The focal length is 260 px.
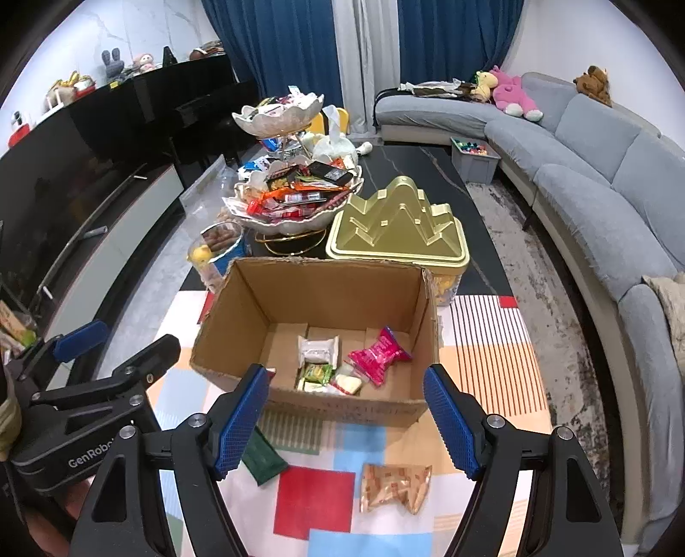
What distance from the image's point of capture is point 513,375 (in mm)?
331

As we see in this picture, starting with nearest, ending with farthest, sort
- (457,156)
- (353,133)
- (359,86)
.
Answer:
(457,156), (359,86), (353,133)

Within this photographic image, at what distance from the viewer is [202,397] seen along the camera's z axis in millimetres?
352

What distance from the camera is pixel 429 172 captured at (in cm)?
73.1

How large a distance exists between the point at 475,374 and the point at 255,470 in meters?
0.33

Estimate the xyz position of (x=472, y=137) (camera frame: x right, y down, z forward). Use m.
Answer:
(0.864, -1.077, 1.418)

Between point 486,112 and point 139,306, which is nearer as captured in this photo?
point 139,306

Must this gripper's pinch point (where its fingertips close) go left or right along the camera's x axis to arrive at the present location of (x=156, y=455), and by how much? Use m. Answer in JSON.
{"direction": "left", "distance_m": 0.066}

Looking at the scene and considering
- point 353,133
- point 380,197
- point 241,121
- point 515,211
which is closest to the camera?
point 380,197

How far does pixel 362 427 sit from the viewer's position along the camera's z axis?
31.5 cm

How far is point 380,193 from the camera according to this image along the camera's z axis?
1.120 feet

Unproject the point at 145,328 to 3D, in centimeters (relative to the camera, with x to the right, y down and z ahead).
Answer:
(-94.4, 15.7, 97.0)

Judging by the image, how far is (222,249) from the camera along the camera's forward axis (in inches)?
16.17

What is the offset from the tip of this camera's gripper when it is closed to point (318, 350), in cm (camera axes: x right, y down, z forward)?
(-3.9, 3.9, 22.5)

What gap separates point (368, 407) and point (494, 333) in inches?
11.11

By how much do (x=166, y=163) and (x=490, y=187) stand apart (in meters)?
2.13

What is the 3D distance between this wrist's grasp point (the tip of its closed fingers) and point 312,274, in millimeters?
195

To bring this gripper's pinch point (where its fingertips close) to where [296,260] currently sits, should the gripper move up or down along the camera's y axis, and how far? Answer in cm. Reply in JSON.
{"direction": "up", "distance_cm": 7.6}

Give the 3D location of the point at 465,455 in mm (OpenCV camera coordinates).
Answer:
(41, 55, 72)

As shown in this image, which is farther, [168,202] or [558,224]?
[168,202]

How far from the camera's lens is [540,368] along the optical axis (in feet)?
2.28

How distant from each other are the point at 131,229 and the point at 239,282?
1262 millimetres

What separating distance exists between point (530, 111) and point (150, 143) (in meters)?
2.70

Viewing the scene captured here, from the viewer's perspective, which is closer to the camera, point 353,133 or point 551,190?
point 551,190

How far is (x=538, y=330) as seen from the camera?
30.81 inches

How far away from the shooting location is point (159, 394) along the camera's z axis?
1.158 feet

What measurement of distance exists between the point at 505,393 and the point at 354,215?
0.34 m
